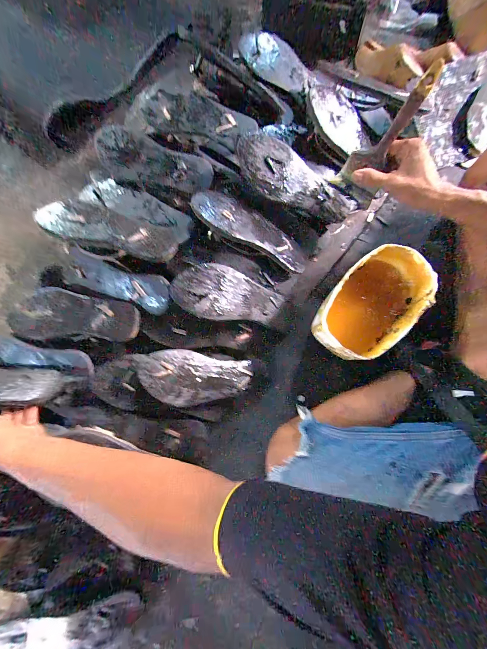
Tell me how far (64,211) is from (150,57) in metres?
0.378

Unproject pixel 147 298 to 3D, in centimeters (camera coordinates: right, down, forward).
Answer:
(-17.4, -4.7, 47.2)

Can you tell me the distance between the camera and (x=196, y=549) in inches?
8.63

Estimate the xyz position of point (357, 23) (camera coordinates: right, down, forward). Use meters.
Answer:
(0.341, -0.896, 0.731)

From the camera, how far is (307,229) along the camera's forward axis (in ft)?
1.747

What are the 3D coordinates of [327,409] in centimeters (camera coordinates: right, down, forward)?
(15.3, 15.4, 46.4)

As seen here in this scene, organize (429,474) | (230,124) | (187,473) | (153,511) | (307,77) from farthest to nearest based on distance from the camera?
(307,77) > (230,124) > (429,474) > (187,473) > (153,511)

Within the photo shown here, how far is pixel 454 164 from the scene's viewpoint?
0.521 m

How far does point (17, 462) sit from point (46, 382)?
0.592 ft

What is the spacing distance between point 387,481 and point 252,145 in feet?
1.920

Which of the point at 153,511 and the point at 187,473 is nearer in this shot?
the point at 153,511

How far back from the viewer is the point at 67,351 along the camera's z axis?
0.470 m

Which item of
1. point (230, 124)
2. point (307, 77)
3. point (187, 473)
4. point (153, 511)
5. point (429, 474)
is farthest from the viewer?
point (307, 77)

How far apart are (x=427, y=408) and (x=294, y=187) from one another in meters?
0.448

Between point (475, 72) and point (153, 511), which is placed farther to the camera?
point (475, 72)

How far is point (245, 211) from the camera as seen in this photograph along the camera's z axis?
482 mm

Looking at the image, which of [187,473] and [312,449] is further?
[312,449]

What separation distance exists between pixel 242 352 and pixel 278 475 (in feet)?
0.724

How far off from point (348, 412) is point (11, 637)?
667 mm

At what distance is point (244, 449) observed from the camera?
466 millimetres

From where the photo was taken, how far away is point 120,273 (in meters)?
0.471

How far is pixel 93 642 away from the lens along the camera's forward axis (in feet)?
1.583

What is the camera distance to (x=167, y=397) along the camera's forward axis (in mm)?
445
